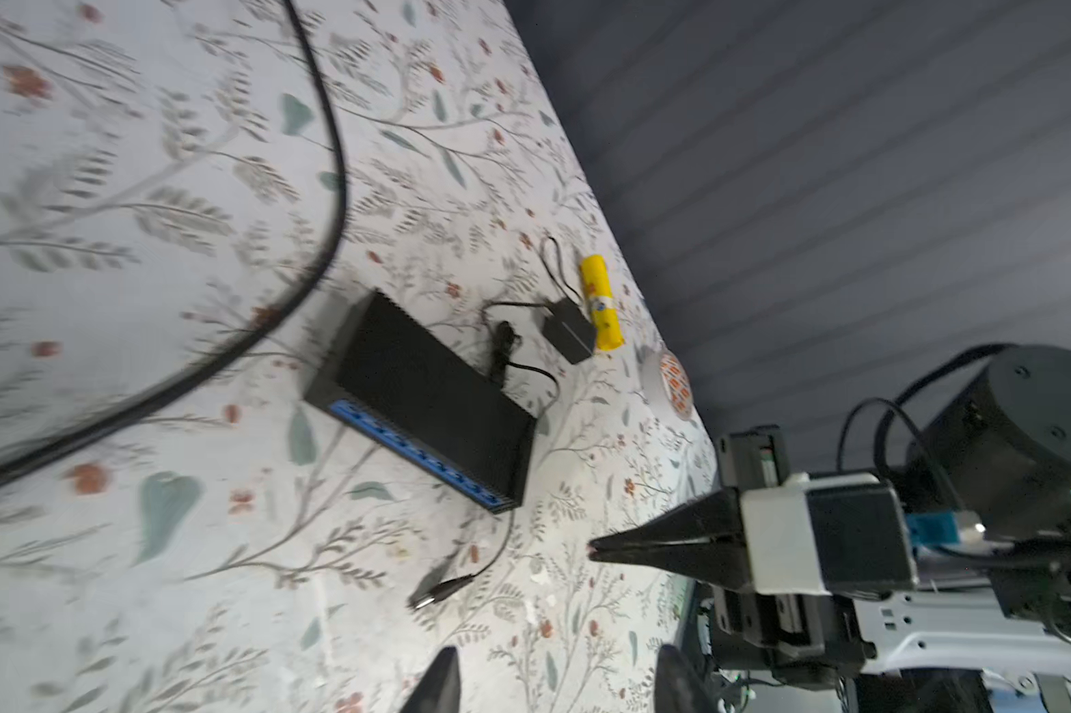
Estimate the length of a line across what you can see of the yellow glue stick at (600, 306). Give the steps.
Physical size ≈ 9.9 cm
Opposite edges: (589, 256), (611, 349)
Size in the image = sqrt((611 - 589)^2 + (349 - 256)^2) = 96 px
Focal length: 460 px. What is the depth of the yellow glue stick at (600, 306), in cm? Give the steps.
Distance from the camera = focal length * physical size / size in the image = 460 * 9.9 / 96 = 47.4 cm
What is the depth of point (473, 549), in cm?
29.6
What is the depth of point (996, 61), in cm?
43.8
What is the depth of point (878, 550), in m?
0.14
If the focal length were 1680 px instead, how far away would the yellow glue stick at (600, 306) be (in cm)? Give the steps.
Distance from the camera = focal length * physical size / size in the image = 1680 * 9.9 / 96 = 173.2 cm
